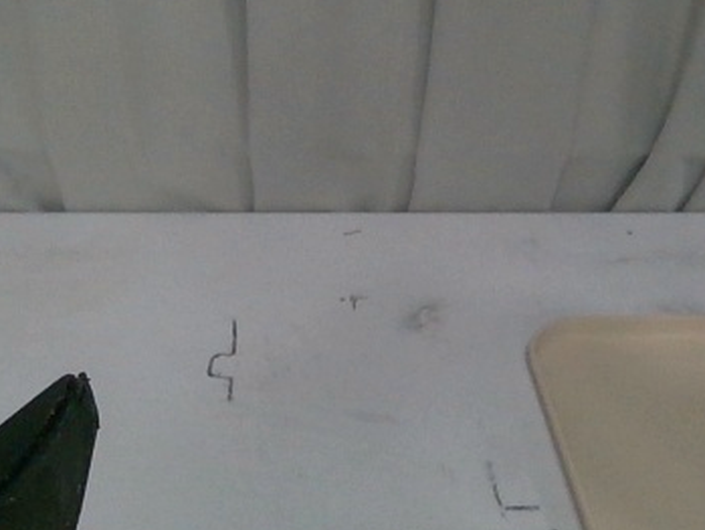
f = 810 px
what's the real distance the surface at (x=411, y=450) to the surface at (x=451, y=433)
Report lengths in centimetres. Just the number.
2.6
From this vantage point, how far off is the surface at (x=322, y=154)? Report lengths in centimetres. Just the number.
58.5
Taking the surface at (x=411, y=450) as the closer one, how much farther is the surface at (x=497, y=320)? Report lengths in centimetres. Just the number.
9.4
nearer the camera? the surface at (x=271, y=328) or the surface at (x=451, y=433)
surface at (x=451, y=433)
